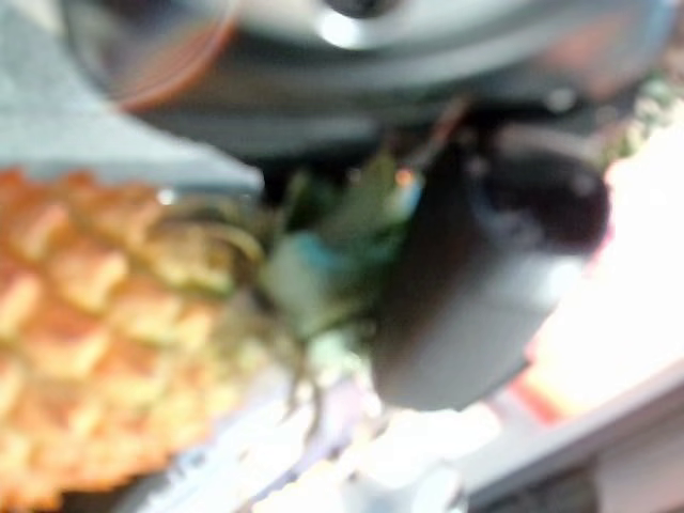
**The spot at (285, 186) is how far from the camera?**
The camera is 4.0 inches from the spot at (285, 186).

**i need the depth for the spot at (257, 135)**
Close to 3.0 inches.

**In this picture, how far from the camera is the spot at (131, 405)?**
Around 3.3 inches.

